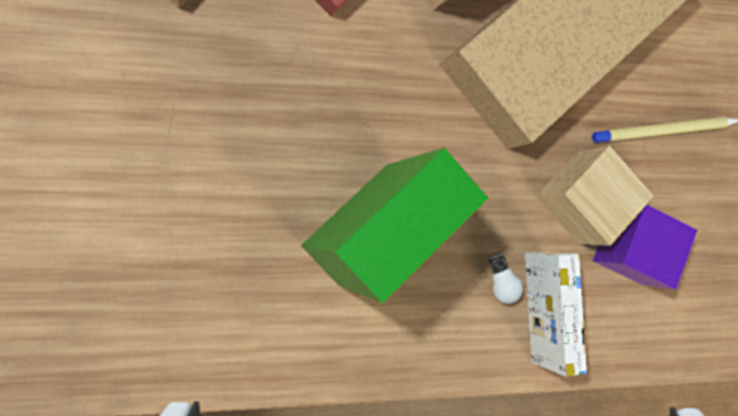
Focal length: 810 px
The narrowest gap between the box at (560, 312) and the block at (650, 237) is 1.7 in.
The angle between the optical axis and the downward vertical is 12°.
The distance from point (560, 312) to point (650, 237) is 3.9 in.
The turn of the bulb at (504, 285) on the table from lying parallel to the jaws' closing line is 67°.
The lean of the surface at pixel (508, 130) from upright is 0°.
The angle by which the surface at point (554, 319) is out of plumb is 1°.
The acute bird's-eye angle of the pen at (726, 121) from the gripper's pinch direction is 8°.
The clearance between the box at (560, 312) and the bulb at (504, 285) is 0.4 in.
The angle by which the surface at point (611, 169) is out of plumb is 90°.
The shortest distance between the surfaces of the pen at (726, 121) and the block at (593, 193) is 0.6 in.
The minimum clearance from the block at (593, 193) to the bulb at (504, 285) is 2.1 in.
